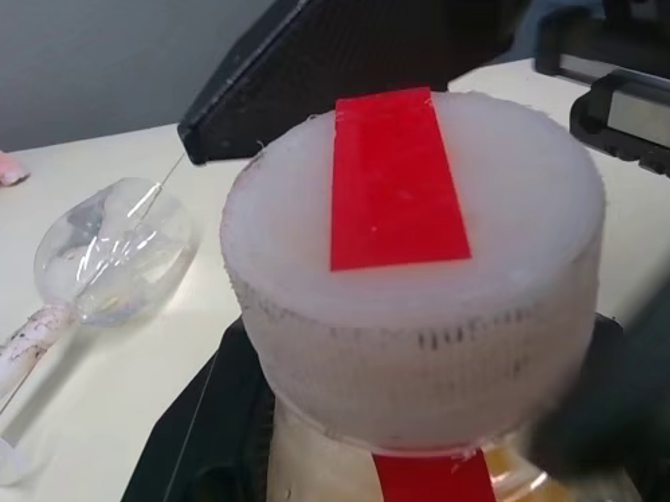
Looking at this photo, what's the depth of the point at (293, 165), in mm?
about 64 millimeters
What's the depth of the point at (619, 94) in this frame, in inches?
about 3.9 inches
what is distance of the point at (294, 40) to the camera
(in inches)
about 3.0 inches
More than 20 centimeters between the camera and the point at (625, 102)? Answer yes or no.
no
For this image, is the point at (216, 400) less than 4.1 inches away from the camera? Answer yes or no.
yes
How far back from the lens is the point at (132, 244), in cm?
about 32.6 centimeters
